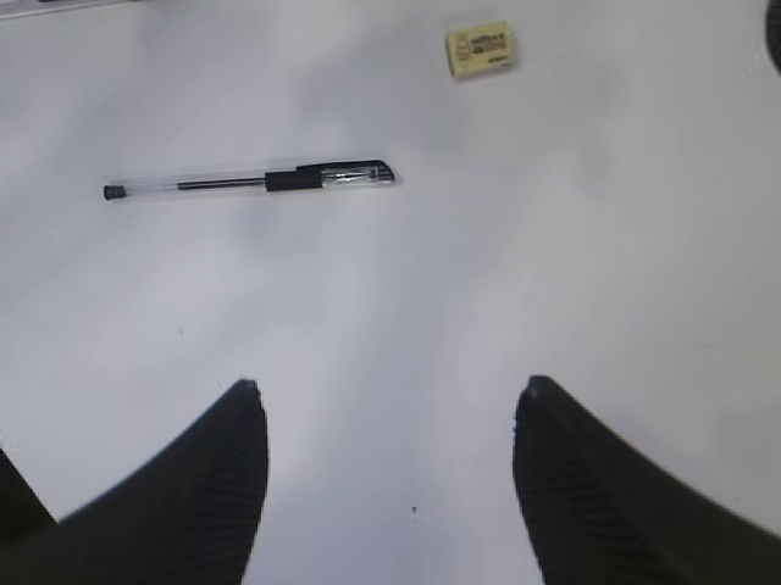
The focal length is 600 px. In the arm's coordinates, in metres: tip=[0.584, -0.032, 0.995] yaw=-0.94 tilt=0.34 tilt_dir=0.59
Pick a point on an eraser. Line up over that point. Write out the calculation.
Eraser: pixel (480, 48)
Going straight down, the gripper lands at: (374, 284)
Offset right in the picture ≈ 0.055 m
Offset up in the picture ≈ 0.125 m
Picture right, in the arm's axes = (cos(yaw), sin(yaw)) = (cos(-0.94), sin(-0.94)) = (0.590, -0.808)
Picture up, in the arm's axes = (-sin(yaw), cos(yaw)) = (0.808, 0.590)
Move = offset right × picture right + offset up × picture up = 0.055 × (0.590, -0.808) + 0.125 × (0.808, 0.590) = (0.133, 0.029) m
New position = tip + move = (0.584, -0.032) + (0.133, 0.029) = (0.717, -0.003) m
Distance to move = √(0.133² + 0.029²) = 0.136 m
Lined up already (within 0.02 m)? 0.136 ≥ 0.02, so no
